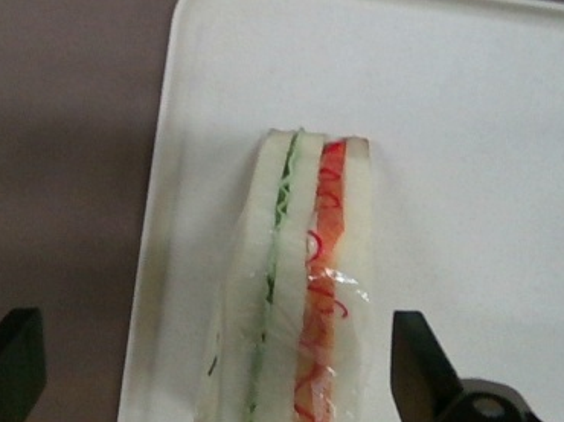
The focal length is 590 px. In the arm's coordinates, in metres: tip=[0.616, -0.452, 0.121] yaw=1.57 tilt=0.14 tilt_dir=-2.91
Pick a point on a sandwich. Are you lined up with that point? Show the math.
Sandwich: at (301, 310)
Where the gripper would land: (236, 268)
Gap right in the picture ≈ 0.023 m
Gap up in the picture ≈ -0.012 m
Picture right, in the arm's axes = (cos(yaw), sin(yaw)) = (cos(1.57), sin(1.57)) = (0.001, 1.000)
Picture up, in the arm's axes = (-sin(yaw), cos(yaw)) = (-1.000, 0.001)
Move = gap right * picture right + gap up * picture up = 0.023 * (0.001, 1.000) + (-0.012) * (-1.000, 0.001) = (0.012, 0.023) m
Target = tip + move = (0.616, -0.452) + (0.012, 0.023) = (0.628, -0.429) m
Distance to move = sqrt(0.012^2 + 0.023^2) = 0.026 m
Lined up (within 0.02 m)? 0.026 >= 0.02, so no
